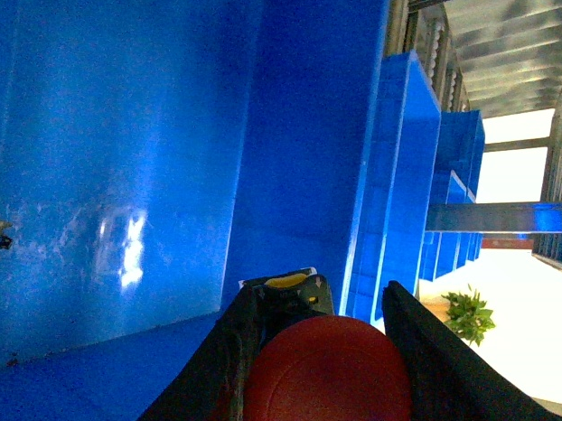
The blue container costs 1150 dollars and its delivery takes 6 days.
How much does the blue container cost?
The blue container costs 1150 dollars.
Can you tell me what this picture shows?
It shows dark gripper fingers and a rounded red-orange object in front of a large blue container, with more blue containers and a green plant off to the right.
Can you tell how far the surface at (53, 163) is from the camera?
Around 0.281 m.
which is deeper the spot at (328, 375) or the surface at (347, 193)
The surface at (347, 193).
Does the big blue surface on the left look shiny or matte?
It looks shiny, with bright white glare reflecting off it.
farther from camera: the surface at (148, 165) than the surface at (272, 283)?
Yes.
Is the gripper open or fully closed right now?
It isn't fully closed, as its dark fingers are held apart.
